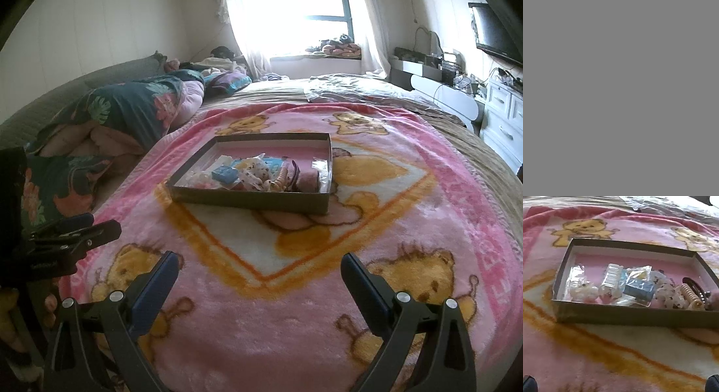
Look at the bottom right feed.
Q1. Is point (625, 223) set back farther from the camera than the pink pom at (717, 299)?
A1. Yep.

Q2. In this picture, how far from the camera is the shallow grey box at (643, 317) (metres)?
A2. Approx. 0.293 m.

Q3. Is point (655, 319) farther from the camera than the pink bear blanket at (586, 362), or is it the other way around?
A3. Point (655, 319).

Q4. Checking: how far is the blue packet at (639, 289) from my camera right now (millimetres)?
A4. Approx. 298 mm.

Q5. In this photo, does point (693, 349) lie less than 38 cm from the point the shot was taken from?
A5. Yep.

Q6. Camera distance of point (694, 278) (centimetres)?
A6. Approx. 44.8 cm.

